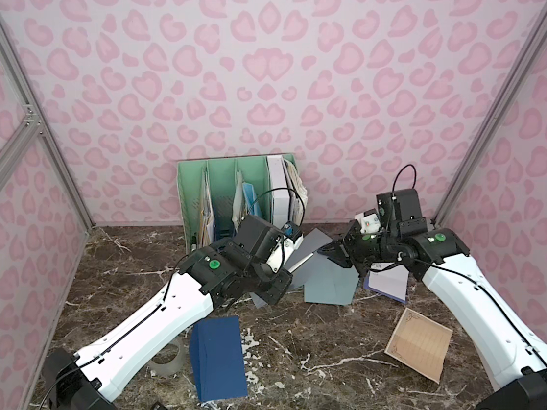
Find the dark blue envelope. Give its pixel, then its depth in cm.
(218, 364), 92.1 cm
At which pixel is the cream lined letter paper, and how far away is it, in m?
(417, 341), 0.956 m
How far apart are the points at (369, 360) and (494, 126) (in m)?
0.699
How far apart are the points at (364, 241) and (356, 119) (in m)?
0.475
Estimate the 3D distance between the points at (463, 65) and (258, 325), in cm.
82.2
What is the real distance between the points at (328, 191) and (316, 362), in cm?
55.1
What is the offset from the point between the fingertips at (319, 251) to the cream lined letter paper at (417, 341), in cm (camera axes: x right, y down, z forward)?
28.9, 23.5, 16.5
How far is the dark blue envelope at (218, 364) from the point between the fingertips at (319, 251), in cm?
38.6
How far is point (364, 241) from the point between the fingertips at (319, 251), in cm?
12.7
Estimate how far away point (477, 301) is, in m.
0.491
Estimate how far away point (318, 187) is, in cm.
117.6
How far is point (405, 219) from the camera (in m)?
0.605
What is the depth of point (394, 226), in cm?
62.4
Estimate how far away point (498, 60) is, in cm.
87.6
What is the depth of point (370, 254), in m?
0.670
